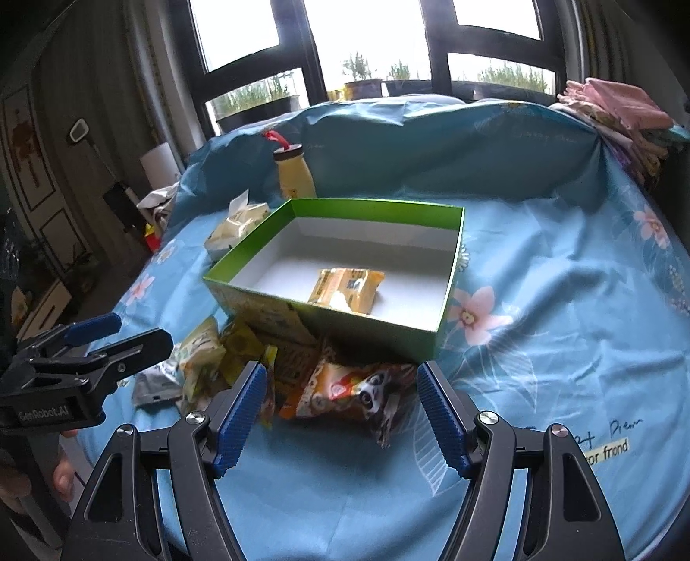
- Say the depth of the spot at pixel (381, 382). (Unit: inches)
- 7.5 inches
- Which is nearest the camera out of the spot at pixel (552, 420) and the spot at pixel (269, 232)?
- the spot at pixel (552, 420)
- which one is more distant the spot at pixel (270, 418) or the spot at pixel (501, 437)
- the spot at pixel (270, 418)
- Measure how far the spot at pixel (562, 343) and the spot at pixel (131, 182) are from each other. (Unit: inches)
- 74.7 inches
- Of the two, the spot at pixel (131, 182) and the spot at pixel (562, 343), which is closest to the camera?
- the spot at pixel (562, 343)
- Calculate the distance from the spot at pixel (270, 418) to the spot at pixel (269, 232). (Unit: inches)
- 10.9 inches
